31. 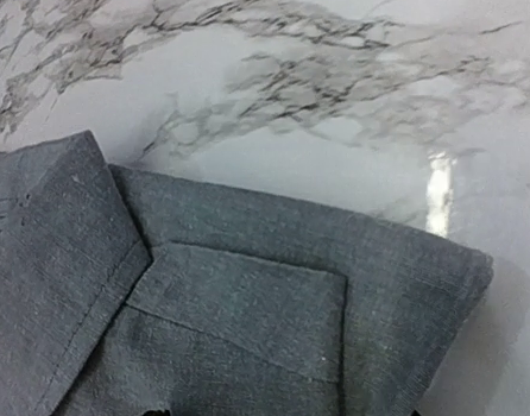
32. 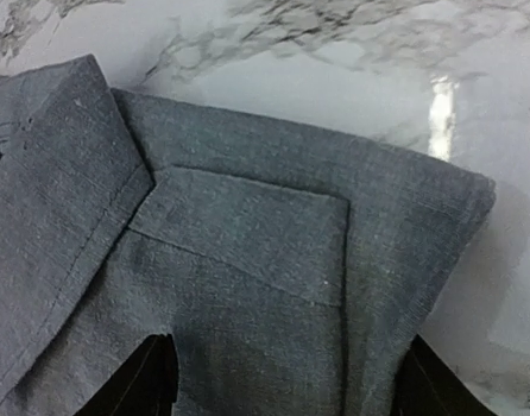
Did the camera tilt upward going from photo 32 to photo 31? Yes.
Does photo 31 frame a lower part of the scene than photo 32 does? No.
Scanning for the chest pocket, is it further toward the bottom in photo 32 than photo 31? No.
